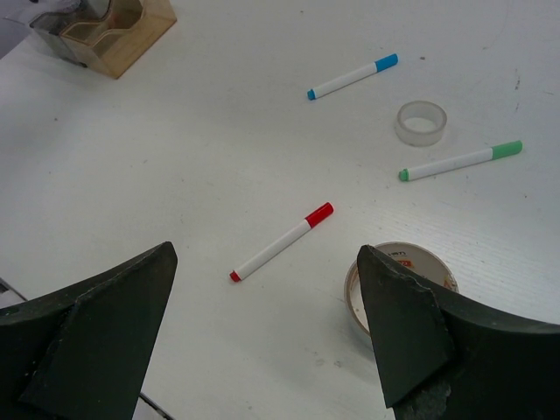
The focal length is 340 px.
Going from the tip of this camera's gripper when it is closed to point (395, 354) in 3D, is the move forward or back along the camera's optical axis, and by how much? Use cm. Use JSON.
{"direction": "back", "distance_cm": 4.4}

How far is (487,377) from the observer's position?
0.060m

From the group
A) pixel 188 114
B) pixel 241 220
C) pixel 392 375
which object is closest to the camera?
pixel 392 375

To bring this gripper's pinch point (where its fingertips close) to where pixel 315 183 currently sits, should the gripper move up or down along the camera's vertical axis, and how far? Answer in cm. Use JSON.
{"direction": "up", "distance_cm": 5.1}

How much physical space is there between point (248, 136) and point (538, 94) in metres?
0.330

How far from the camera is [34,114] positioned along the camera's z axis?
0.535 metres

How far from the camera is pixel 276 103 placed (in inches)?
17.41

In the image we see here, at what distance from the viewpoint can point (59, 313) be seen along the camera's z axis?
0.074 metres

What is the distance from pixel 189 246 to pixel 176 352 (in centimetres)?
10.7

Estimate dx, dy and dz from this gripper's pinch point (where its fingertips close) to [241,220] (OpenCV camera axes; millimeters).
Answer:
(-36, -11, 221)

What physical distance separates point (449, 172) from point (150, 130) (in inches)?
14.79

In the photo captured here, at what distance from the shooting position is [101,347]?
8.9cm

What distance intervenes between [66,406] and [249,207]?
1.000 ft

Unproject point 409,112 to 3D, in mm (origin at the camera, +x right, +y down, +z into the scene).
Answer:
(146, -116, 385)

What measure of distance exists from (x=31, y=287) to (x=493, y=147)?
0.522m

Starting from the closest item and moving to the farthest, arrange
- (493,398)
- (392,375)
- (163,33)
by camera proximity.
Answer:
1. (493,398)
2. (392,375)
3. (163,33)

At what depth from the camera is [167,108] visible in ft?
1.572

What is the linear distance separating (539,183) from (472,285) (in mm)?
128

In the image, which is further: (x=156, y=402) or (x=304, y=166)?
(x=304, y=166)

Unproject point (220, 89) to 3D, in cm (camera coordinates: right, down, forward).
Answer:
(-8.4, -17.5, 47.6)

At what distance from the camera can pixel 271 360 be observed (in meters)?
0.299

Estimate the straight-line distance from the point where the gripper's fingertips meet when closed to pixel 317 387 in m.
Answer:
0.186

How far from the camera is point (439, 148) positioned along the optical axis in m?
0.365

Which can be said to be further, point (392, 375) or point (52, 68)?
point (52, 68)

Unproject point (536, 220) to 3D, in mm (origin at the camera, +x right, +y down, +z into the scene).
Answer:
(235, 4, 311)

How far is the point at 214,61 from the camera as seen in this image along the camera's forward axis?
1.663 ft
